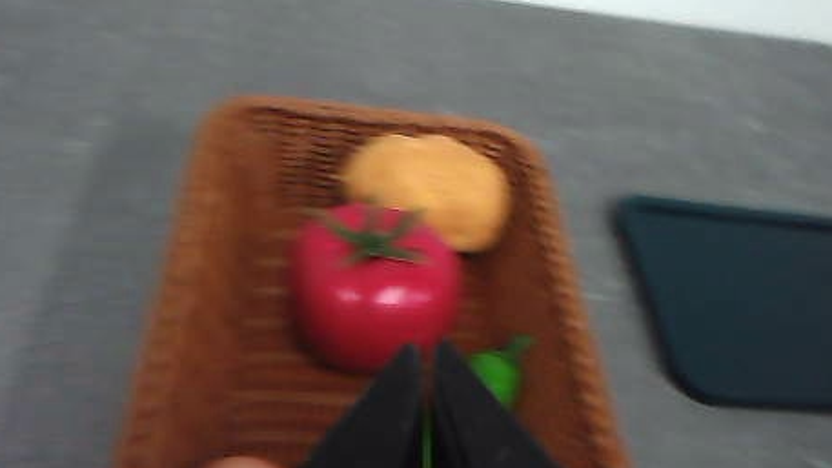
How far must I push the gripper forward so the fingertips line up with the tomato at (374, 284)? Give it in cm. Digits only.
22.1
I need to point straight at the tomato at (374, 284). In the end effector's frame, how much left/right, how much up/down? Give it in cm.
2.5 left / 10.6 down
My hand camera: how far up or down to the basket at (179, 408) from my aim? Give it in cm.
13.4 down
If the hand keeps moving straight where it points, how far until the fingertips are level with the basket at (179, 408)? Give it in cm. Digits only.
17.2
